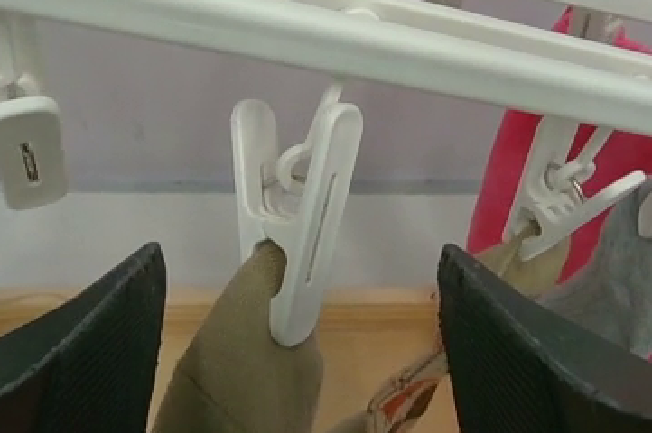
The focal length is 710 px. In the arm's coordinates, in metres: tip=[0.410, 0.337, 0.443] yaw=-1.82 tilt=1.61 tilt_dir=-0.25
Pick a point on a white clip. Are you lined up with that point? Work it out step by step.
White clip: at (288, 208)
Spot straight below the gripper: (293, 249)
Gap right in the picture ≈ -0.002 m
Gap up in the picture ≈ 0.011 m
Picture right, in the arm's axes = (cos(yaw), sin(yaw)) = (cos(-1.82), sin(-1.82)) = (-0.247, -0.969)
Picture up, in the arm's axes = (-sin(yaw), cos(yaw)) = (0.969, -0.247)
Move = gap right · picture right + gap up · picture up = -0.002 · (-0.247, -0.969) + 0.011 · (0.969, -0.247) = (0.011, -0.001) m
New position = tip + move = (0.410, 0.337) + (0.011, -0.001) = (0.421, 0.336) m
Distance to move = √(0.011² + (-0.001)²) = 0.011 m
Lined up (within 0.02 m)? 0.011 < 0.02, so yes
